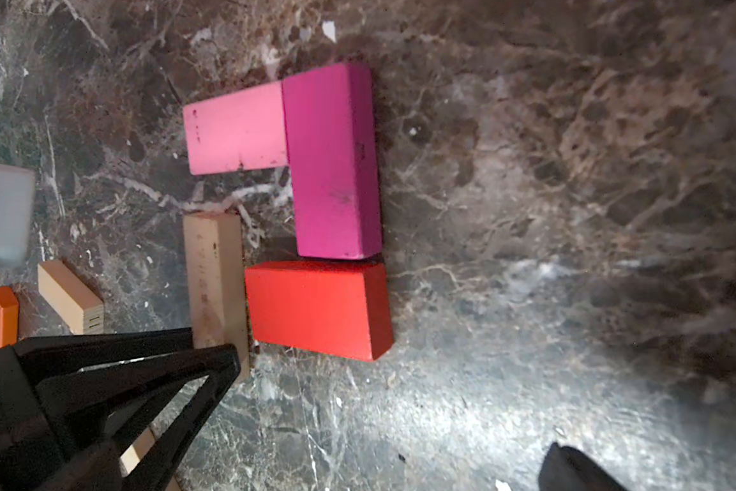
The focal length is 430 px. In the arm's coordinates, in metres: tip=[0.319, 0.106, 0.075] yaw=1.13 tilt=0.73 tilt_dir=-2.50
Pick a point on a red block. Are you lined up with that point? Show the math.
Red block: at (320, 305)
Spot straight below the gripper: (446, 360)
Offset right in the image ≈ -0.043 m
Offset up in the image ≈ 0.013 m
Image right, in the arm's axes = (cos(yaw), sin(yaw)) = (cos(1.13), sin(1.13)) = (0.427, 0.904)
Image up, in the arm's axes = (-sin(yaw), cos(yaw)) = (-0.904, 0.427)
Move = offset right * image right + offset up * image up = -0.043 * (0.427, 0.904) + 0.013 * (-0.904, 0.427) = (-0.030, -0.033) m
Goal = tip + move = (0.319, 0.106) + (-0.030, -0.033) = (0.289, 0.073) m
Distance to move = sqrt((-0.030)^2 + (-0.033)^2) = 0.045 m
Lined up (within 0.02 m)? 0.045 >= 0.02, so no
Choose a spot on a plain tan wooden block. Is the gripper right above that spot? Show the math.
Plain tan wooden block: at (210, 231)
Spot straight below the gripper: (446, 360)
Offset right in the image ≈ -0.106 m
Offset up in the image ≈ 0.032 m
Image right, in the arm's axes = (cos(yaw), sin(yaw)) = (cos(1.13), sin(1.13)) = (0.427, 0.904)
Image up, in the arm's axes = (-sin(yaw), cos(yaw)) = (-0.904, 0.427)
Move = offset right * image right + offset up * image up = -0.106 * (0.427, 0.904) + 0.032 * (-0.904, 0.427) = (-0.074, -0.082) m
Goal = tip + move = (0.319, 0.106) + (-0.074, -0.082) = (0.245, 0.024) m
Distance to move = sqrt((-0.074)^2 + (-0.082)^2) = 0.110 m
Lined up (within 0.02 m)? 0.110 >= 0.02, so no
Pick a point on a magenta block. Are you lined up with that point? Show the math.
Magenta block: at (329, 95)
Spot straight below the gripper: (446, 360)
Offset right in the image ≈ -0.037 m
Offset up in the image ≈ 0.082 m
Image right, in the arm's axes = (cos(yaw), sin(yaw)) = (cos(1.13), sin(1.13)) = (0.427, 0.904)
Image up, in the arm's axes = (-sin(yaw), cos(yaw)) = (-0.904, 0.427)
Move = offset right * image right + offset up * image up = -0.037 * (0.427, 0.904) + 0.082 * (-0.904, 0.427) = (-0.090, 0.002) m
Goal = tip + move = (0.319, 0.106) + (-0.090, 0.002) = (0.229, 0.108) m
Distance to move = sqrt((-0.090)^2 + 0.002^2) = 0.090 m
Lined up (within 0.02 m)? 0.090 >= 0.02, so no
